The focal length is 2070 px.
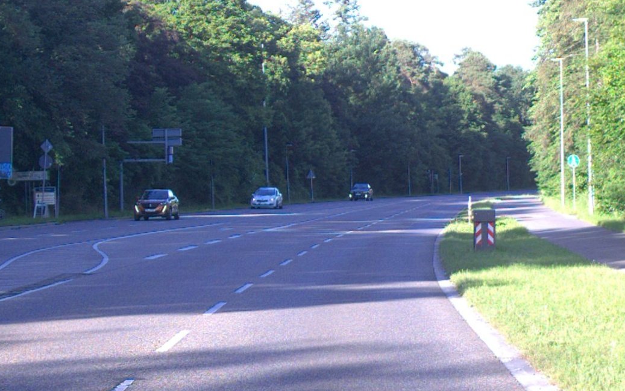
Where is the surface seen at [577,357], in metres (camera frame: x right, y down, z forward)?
(2.40, 1.46, 18.73)

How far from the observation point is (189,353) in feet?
65.3

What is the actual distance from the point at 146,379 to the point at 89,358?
198cm

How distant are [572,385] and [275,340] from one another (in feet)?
18.5

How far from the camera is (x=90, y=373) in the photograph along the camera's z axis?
57.7 ft

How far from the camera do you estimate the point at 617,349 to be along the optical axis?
19678mm

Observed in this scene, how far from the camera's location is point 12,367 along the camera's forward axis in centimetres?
1822

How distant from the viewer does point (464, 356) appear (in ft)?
64.8

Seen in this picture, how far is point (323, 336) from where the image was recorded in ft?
72.6

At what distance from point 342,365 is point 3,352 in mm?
3319

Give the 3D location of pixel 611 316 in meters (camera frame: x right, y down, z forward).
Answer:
(3.61, 1.45, 24.94)

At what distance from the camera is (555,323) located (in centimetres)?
2383

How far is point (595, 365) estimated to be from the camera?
18.3 metres

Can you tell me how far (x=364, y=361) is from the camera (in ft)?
63.1

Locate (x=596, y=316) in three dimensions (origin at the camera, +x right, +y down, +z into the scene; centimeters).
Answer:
(342, 144, 2476)

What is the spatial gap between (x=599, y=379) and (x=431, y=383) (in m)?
1.48
